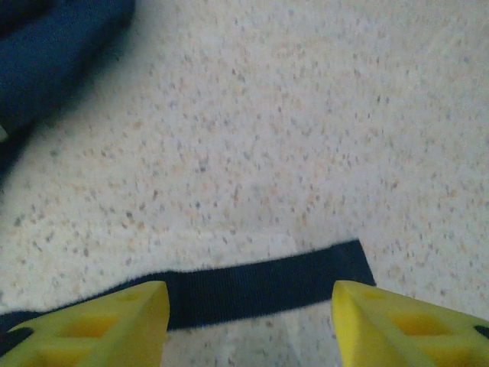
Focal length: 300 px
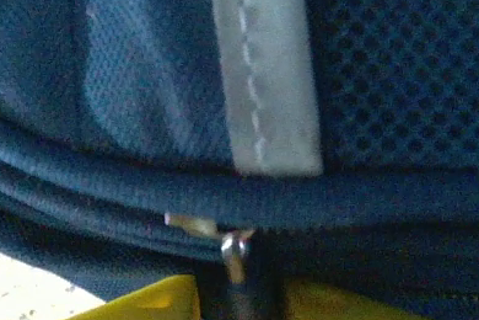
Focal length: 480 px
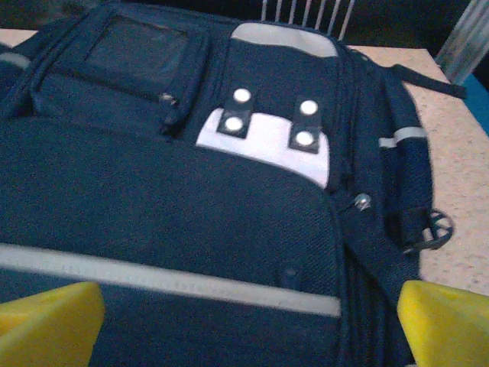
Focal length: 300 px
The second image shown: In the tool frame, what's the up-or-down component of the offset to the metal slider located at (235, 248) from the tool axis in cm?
Up by 2.3 centimetres
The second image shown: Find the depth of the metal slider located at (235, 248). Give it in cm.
7.2 centimetres
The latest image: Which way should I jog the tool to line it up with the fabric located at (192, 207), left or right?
Left
